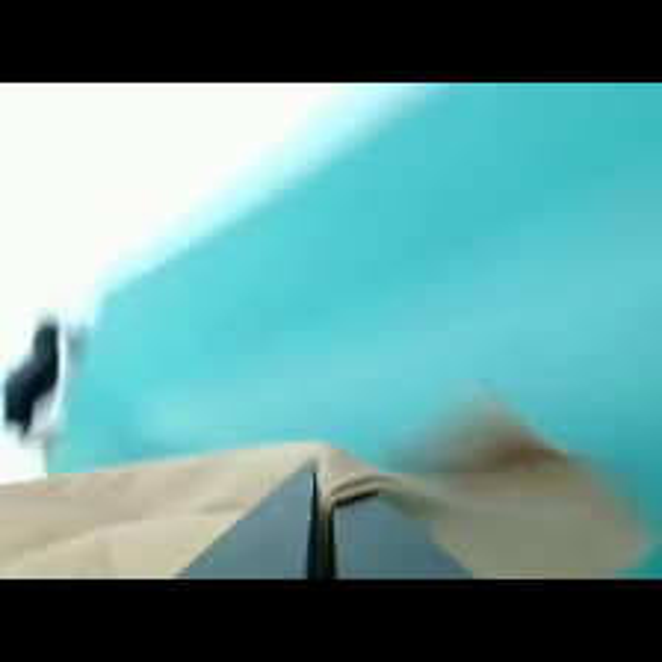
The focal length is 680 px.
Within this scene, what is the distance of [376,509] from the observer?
6.09 inches

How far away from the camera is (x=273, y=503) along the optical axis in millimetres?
165
